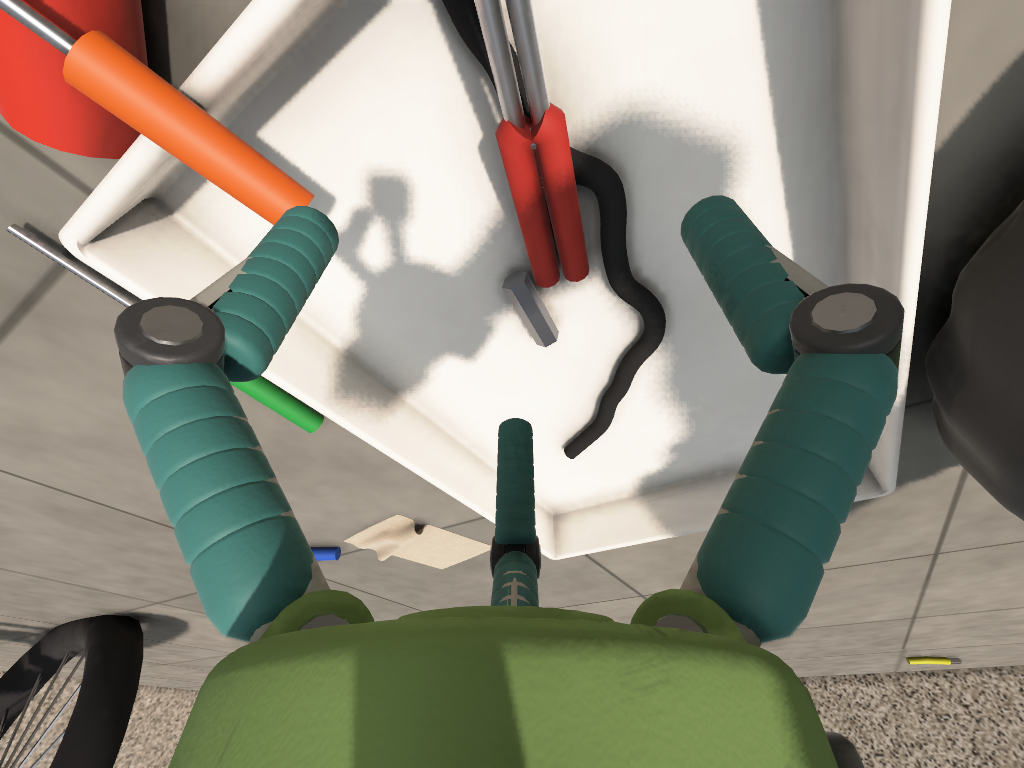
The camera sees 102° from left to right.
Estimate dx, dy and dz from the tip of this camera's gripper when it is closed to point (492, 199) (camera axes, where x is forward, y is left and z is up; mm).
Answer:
(130, 12, 92)

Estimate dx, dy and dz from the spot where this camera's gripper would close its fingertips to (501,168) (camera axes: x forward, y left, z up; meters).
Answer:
(0.116, 0.006, 0.104)

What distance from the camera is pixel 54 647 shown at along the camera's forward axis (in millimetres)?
1198

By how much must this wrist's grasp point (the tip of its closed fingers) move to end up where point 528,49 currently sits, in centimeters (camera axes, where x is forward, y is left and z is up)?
(3.1, -0.7, 10.6)

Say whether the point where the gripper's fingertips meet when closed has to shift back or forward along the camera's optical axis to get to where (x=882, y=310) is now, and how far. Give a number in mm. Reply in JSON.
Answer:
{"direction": "back", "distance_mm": 67}

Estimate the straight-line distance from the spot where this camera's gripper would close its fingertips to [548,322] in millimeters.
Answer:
188

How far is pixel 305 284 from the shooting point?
9.2 cm

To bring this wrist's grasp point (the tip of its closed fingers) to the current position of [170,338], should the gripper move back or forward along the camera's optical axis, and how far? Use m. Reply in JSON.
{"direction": "back", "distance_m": 0.063}

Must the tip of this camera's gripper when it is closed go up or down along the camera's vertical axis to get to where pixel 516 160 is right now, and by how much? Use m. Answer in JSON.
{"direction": "up", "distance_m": 0.083}

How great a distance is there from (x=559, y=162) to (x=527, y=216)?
35 mm

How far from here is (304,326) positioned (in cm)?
32.8

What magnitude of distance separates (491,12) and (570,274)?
0.486ft

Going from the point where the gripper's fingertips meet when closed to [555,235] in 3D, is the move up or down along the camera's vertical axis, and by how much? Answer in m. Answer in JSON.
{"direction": "up", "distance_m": 0.067}

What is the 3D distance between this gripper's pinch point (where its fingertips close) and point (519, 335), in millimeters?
214

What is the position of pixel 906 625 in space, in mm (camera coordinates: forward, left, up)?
(1108, -1043, -638)

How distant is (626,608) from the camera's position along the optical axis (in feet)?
3.320

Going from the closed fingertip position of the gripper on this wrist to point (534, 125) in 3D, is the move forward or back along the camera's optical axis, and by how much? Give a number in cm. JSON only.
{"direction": "forward", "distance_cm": 6.1}

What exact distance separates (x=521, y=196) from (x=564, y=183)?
23 mm

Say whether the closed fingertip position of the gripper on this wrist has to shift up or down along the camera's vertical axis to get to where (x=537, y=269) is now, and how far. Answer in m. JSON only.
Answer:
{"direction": "up", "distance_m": 0.052}

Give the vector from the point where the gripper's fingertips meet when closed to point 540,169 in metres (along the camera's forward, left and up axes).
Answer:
(0.080, -0.014, 0.085)
